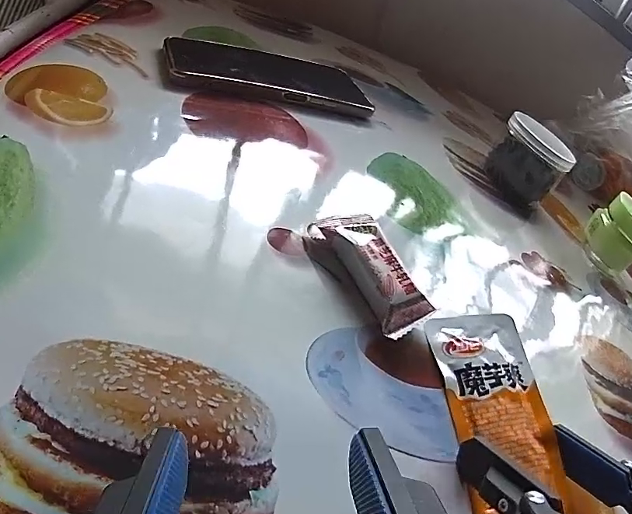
- depth reading for the spot at (279,347): 185 millimetres
- farther target (the spot at (26,257), the spot at (339,257)): The spot at (339,257)
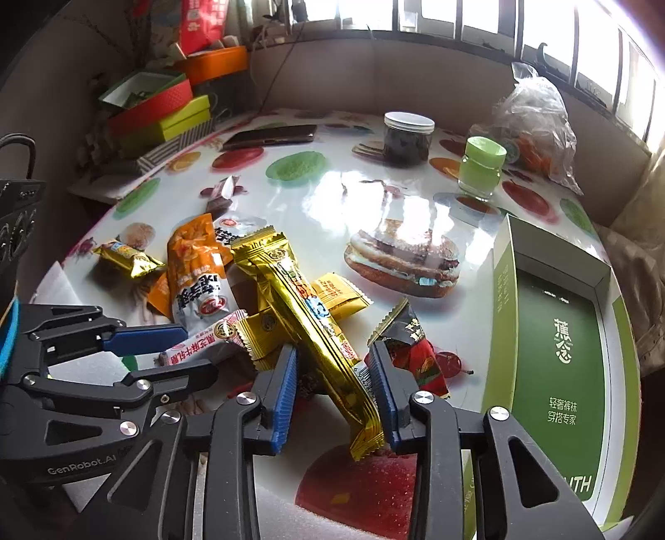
- depth reading for the spot at (134,181): 369 millimetres
- farther target (the spot at (443,247), the spot at (179,328)): The spot at (443,247)
